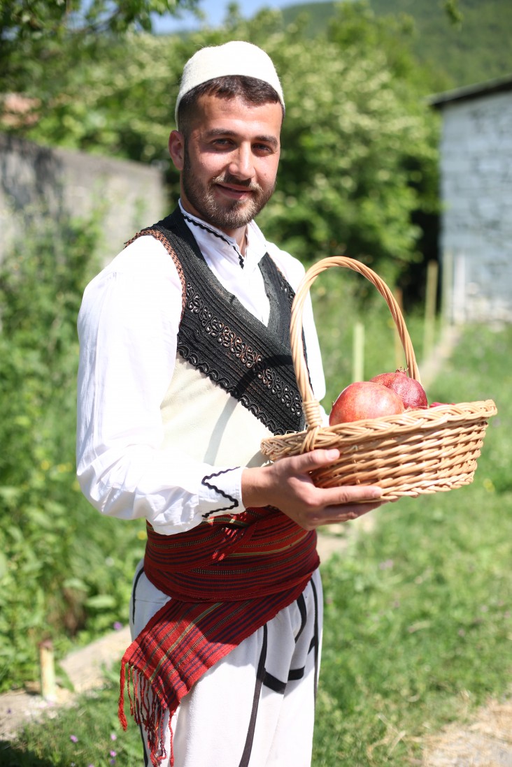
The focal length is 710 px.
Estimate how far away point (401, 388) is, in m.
1.521
